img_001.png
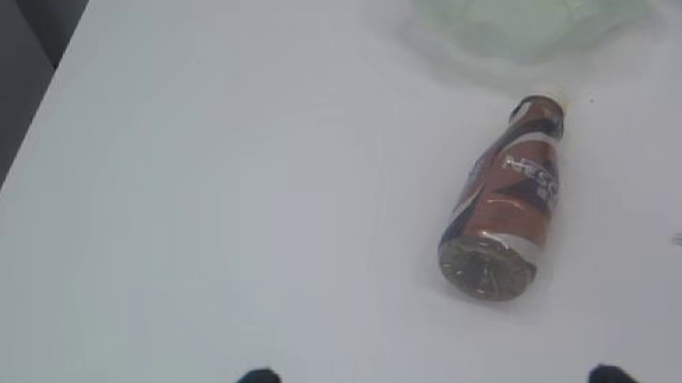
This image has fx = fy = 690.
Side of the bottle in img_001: right.
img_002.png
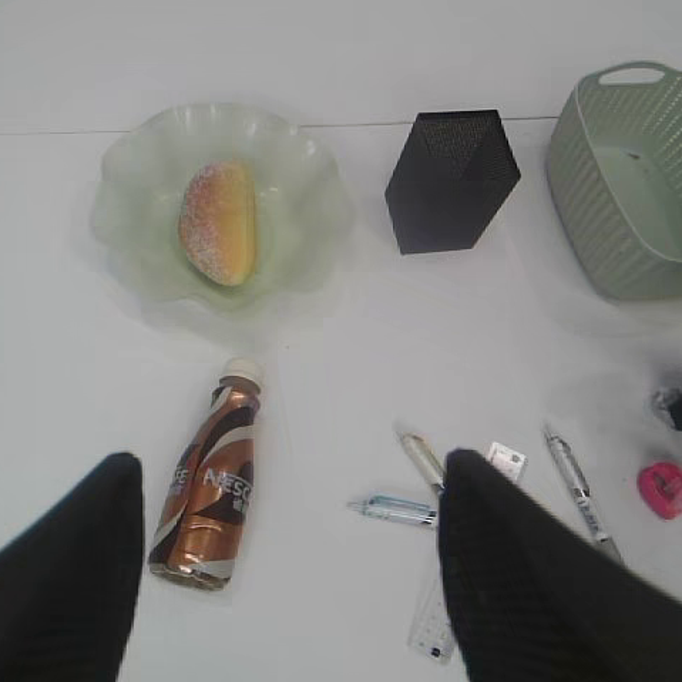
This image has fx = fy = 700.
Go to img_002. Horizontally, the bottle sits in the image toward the left.
